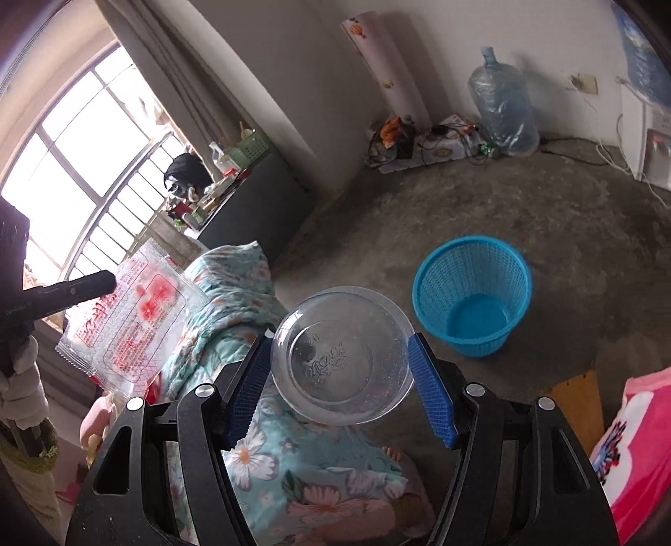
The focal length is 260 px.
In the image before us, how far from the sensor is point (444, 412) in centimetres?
7.1

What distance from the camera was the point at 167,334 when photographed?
6.28 inches

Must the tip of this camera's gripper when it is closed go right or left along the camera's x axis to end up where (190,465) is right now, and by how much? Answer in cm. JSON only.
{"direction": "left", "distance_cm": 4.0}

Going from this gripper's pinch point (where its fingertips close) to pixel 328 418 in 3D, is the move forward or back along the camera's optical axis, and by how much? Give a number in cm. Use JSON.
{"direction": "back", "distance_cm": 2.2}

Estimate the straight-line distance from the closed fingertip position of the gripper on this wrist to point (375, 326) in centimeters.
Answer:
2.2

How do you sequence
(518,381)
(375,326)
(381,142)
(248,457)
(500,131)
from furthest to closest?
1. (381,142)
2. (500,131)
3. (518,381)
4. (248,457)
5. (375,326)

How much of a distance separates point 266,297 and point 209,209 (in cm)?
83.5

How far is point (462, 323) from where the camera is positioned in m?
0.638

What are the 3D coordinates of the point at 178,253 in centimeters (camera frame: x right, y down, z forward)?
(-155.0, -21.2, 207.4)

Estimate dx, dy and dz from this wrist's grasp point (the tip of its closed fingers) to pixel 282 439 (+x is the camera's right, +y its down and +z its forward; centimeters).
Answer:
(-5.7, 11.2, 6.8)

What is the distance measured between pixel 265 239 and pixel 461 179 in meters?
0.948

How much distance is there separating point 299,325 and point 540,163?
1.169 metres

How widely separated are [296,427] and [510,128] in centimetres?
121.3

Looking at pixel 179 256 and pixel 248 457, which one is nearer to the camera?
pixel 248 457

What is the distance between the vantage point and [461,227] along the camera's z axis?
0.820m

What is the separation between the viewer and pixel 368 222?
108.8cm

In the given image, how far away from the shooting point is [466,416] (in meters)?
0.066

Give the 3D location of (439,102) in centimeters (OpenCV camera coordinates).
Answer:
(51.6, -92.7, 108.4)

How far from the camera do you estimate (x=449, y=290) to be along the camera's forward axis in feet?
2.027

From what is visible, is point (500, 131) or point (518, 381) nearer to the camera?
point (518, 381)

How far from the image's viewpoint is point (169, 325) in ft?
0.534

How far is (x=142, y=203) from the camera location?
1698 mm

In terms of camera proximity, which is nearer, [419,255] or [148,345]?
[148,345]

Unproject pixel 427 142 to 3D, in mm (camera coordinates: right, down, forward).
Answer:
(395, -622, 1045)

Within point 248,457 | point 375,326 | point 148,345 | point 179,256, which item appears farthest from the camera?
point 179,256

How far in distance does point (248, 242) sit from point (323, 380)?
45.86 inches

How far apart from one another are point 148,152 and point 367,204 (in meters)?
2.000
